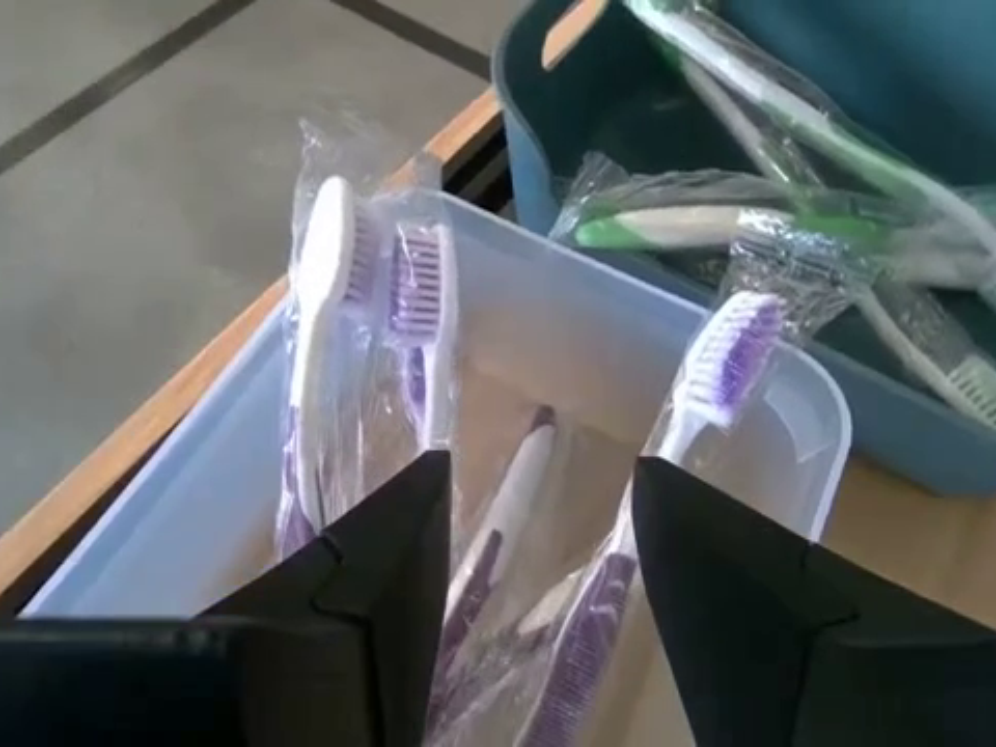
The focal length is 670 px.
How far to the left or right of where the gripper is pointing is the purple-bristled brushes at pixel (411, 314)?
Lining my fingers up with the purple-bristled brushes at pixel (411, 314) takes a sideways move of 2.7 centimeters left.
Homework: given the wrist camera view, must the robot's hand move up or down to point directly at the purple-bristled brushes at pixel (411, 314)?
Judging by the wrist camera, the tool tip reaches alignment with the purple-bristled brushes at pixel (411, 314) by moving up.
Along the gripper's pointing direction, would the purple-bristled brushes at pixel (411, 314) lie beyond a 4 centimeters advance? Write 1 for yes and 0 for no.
1
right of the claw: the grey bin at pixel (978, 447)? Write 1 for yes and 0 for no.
1
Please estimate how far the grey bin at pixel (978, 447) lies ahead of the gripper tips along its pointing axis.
The axial distance from the jaws to the grey bin at pixel (978, 447) is 5.7 centimeters.
